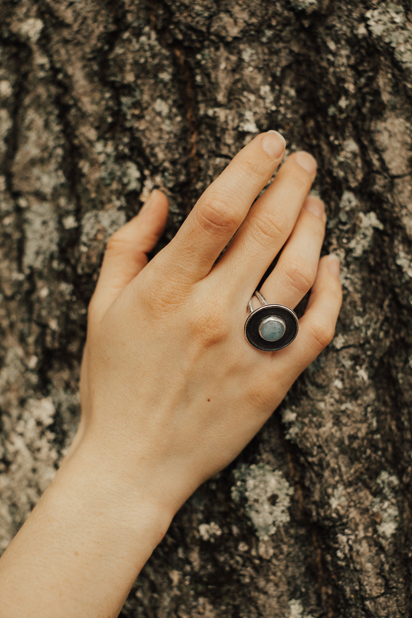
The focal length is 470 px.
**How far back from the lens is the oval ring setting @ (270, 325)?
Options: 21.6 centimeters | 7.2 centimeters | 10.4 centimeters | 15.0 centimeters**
21.6 centimeters

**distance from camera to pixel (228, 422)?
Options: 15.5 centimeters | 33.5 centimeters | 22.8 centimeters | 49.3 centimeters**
22.8 centimeters

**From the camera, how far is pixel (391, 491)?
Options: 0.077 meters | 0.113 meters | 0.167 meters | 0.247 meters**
0.247 meters

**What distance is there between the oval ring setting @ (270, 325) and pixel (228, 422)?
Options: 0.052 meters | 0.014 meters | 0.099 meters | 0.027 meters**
0.052 meters

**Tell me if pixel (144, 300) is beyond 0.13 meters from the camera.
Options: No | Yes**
Yes

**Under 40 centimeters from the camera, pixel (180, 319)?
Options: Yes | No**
Yes

